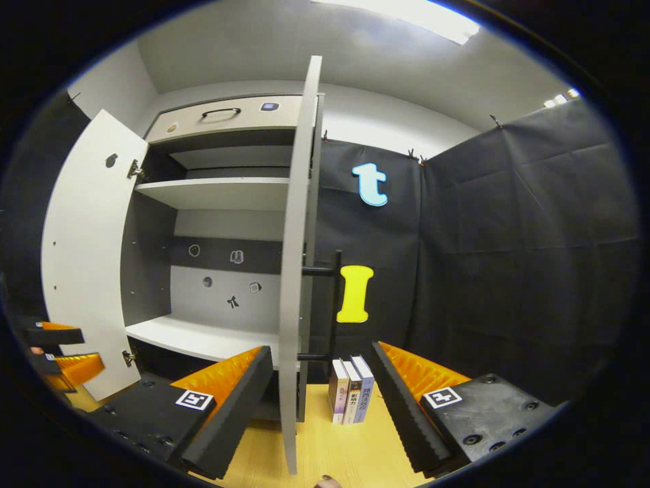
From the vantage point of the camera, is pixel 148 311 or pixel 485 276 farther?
pixel 485 276

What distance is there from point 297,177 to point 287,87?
6.071ft

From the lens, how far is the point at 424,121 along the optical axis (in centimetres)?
149.3

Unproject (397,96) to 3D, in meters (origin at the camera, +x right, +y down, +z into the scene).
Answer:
(0.772, -1.739, 1.661)

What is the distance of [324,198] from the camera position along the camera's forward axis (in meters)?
1.065

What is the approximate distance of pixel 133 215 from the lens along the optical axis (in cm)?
41.3

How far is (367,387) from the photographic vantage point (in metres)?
0.489

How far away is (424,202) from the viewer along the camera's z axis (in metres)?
1.142

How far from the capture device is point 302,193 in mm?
165

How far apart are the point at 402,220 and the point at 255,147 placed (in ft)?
2.820

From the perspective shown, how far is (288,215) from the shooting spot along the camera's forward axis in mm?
162

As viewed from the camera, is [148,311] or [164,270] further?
[164,270]

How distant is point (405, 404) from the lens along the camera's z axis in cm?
6.4

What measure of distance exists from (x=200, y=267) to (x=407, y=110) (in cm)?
204.1

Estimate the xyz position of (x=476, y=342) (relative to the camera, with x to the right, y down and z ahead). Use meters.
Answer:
(0.635, 0.455, 0.646)

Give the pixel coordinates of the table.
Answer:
(351, 461)

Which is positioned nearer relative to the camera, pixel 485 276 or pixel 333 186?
pixel 485 276

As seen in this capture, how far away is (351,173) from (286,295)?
1.085m
